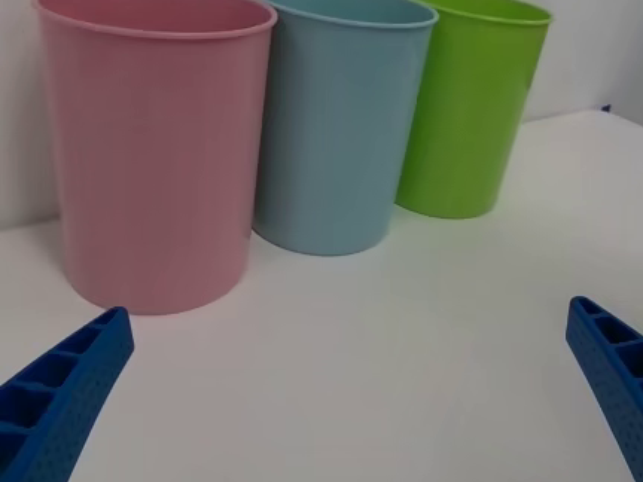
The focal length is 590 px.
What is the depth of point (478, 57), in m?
0.56
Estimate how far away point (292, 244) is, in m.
0.55
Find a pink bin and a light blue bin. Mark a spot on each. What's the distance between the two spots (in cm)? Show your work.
Pink bin: at (157, 119), depth ~ 38.0 cm
Light blue bin: at (343, 87), depth ~ 47.7 cm
Offset in the image plane ~ 12.3 cm
Depth offset = 47.7 - 38.0 = 9.7 cm
Total distance = sqrt(offset in the image plane**2 + depth offset**2) = sqrt(12.3**2 + 9.7**2) = 15.7 cm
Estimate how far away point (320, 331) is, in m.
0.46
